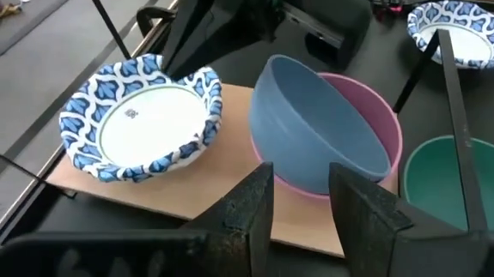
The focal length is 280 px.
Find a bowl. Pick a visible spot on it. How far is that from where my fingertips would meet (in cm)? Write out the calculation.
Where the fingertips would meet: at (302, 174), depth ≈ 11.0 cm
Bowl: at (139, 121), depth ≈ 36.1 cm
Ahead = object depth - fingertip depth = 36.1 - 11.0 = 25.1 cm
Right of the fingertips ≈ -18.9 cm
Down from the fingertips ≈ -2.4 cm
Distance = √(ahead² + right² + down²) = √(25.1² + (-18.9)² + (-2.4)²) = 31.5 cm
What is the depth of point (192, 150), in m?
0.294
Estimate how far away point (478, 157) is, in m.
0.326
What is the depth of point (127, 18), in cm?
215.8
